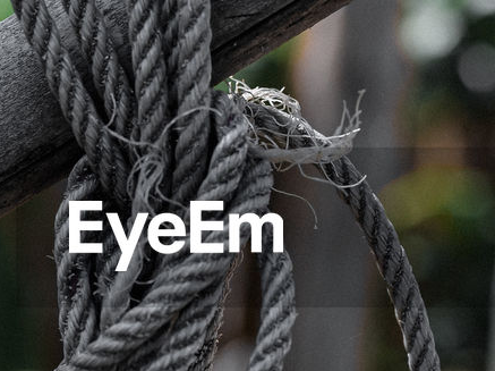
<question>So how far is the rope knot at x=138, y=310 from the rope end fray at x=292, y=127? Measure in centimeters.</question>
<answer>roughly 8.2 centimeters</answer>
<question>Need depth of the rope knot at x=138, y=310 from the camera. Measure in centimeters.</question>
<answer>Approximately 50.3 centimeters.</answer>
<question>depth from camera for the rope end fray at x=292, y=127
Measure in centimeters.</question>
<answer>It's 54.1 centimeters away.</answer>
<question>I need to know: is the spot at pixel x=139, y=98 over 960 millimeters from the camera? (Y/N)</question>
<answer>N</answer>
